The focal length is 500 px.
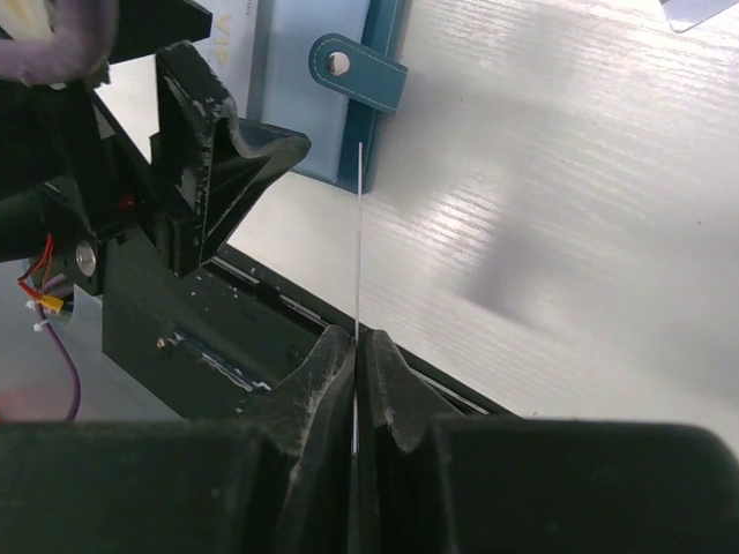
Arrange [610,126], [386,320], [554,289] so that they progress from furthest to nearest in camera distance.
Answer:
1. [386,320]
2. [554,289]
3. [610,126]

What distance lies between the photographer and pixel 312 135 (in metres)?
0.25

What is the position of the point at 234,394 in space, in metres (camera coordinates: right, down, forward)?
(-0.094, 0.082, 0.348)

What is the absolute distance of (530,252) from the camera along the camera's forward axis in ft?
0.71

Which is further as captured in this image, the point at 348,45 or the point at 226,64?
the point at 226,64

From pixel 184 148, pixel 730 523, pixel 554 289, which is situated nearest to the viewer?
pixel 730 523

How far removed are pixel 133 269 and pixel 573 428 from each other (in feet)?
1.34

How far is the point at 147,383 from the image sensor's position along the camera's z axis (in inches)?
16.22

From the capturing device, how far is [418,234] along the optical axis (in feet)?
0.80

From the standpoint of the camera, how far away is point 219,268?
33.6 centimetres

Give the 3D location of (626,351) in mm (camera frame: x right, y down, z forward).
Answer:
(104, 30, 202)

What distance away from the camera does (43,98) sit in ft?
0.42

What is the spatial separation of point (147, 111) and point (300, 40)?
0.503 ft

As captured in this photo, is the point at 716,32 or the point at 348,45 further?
the point at 348,45

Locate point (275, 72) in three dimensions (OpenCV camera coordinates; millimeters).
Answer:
(-48, -105, 254)

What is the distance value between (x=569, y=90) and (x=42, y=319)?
0.52 meters

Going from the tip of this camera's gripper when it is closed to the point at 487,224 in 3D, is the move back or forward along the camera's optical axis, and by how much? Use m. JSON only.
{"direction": "forward", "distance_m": 0.074}

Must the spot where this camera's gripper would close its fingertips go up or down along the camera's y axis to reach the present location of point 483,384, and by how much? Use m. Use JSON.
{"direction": "down", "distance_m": 0.035}

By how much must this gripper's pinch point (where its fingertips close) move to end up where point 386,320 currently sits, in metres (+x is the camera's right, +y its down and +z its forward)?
(0.013, 0.005, 0.116)

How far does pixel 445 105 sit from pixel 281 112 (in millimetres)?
87

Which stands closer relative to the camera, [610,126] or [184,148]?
[184,148]

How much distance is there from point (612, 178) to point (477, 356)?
0.10m

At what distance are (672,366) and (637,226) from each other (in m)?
0.06

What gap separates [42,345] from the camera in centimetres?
51.9

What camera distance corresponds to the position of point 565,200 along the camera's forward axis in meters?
0.20

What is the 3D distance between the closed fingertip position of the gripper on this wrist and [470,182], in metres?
0.11

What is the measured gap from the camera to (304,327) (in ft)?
0.99
